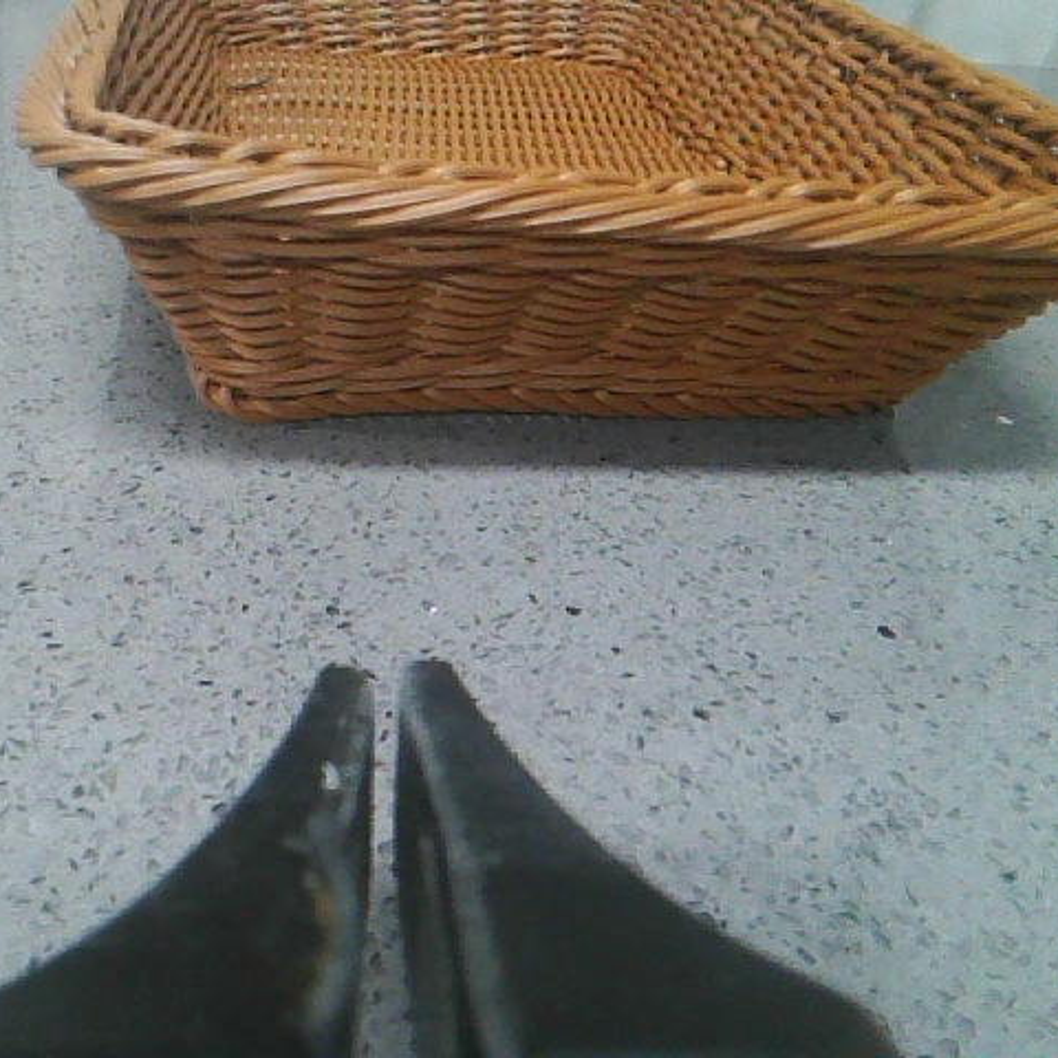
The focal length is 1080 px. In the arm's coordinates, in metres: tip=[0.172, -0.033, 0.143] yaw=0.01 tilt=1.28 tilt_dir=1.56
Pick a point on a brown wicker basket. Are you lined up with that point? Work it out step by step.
Brown wicker basket: at (558, 265)
Where the gripper would land if lowered straight down: (341, 977)
Gap right in the picture ≈ 0.031 m
Gap up in the picture ≈ 0.111 m
Picture right, in the arm's axes = (cos(yaw), sin(yaw)) = (cos(0.01), sin(0.01)) = (1.000, 0.010)
Picture up, in the arm's axes = (-sin(yaw), cos(yaw)) = (-0.010, 1.000)
Move = gap right × picture right + gap up × picture up = 0.031 × (1.000, 0.010) + 0.111 × (-0.010, 1.000) = (0.030, 0.111) m
New position = tip + move = (0.172, -0.033) + (0.030, 0.111) = (0.202, 0.078) m
Length of the move = √(0.030² + 0.111²) = 0.115 m
Lined up (within 0.02 m)? 0.115 ≥ 0.02, so no
